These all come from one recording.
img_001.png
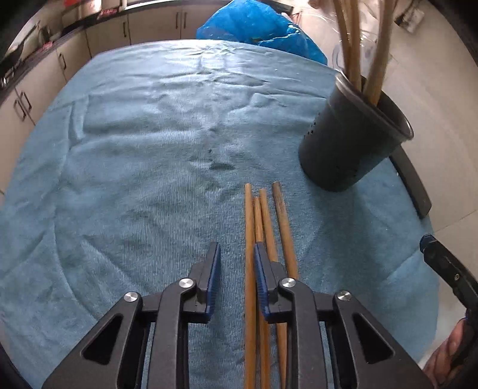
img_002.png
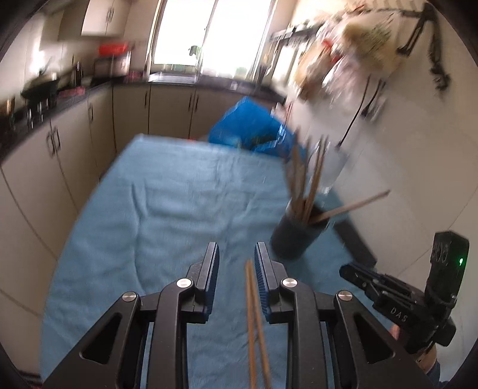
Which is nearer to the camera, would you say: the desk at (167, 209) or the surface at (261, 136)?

The desk at (167, 209)

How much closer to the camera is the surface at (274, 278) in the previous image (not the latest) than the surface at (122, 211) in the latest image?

234 millimetres

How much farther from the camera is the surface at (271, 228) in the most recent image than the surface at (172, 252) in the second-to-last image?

265 millimetres

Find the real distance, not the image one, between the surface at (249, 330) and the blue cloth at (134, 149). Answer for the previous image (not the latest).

Approx. 180 millimetres

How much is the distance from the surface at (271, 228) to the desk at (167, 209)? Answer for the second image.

Approx. 220 millimetres

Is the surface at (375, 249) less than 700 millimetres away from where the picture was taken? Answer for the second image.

Yes

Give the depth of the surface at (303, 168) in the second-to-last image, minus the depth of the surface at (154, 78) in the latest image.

-1008 millimetres

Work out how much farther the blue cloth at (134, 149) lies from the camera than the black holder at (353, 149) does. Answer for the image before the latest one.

Approx. 31 millimetres

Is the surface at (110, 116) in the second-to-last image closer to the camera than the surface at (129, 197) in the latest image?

Yes

